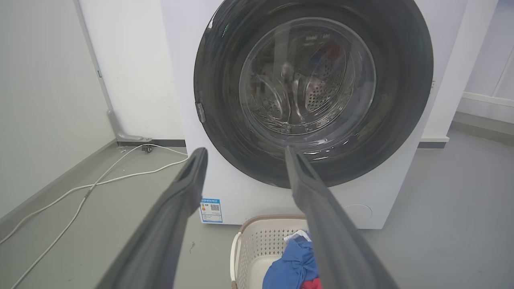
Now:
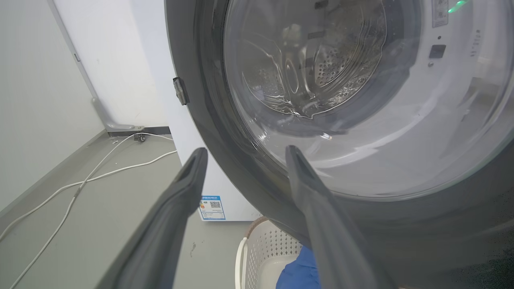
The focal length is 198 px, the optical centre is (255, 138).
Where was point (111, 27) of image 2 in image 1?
[134, 50]
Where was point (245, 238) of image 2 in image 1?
[239, 233]
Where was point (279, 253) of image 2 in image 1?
[268, 252]
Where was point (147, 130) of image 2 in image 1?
[154, 142]
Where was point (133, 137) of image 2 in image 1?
[141, 147]
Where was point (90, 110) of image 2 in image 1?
[105, 121]
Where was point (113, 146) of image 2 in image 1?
[122, 155]
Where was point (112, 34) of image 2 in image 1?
[134, 57]
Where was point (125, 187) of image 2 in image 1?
[132, 191]
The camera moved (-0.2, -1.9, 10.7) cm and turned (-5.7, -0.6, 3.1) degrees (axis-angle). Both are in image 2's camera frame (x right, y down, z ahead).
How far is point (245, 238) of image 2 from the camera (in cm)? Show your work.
In image 1: (239, 233)
Lens distortion: small
Corrected for the turn = (239, 233) rotated by (5.7, 0.6, -3.1) degrees = (246, 210)
Disparity in y = 210 - 238 = -28 px
Pixels from centre = 210 - 138 = 72 px
Depth = (focal length × move down - pixels from centre × move ahead) / disparity = (198 × (-1.9) - 72 × 10.7) / (-28) = (-376.2 - 770.4) / (-28) = -1146.6 / (-28) = 40.9 cm
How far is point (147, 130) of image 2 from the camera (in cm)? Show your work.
In image 1: (154, 142)
Lens distortion: small
Corrected for the turn = (154, 142) rotated by (5.7, 0.6, -3.1) degrees = (156, 128)
Disparity in x = 156 - 147 = 9 px, too small to triangulate
Depth ≈ 112.1 cm
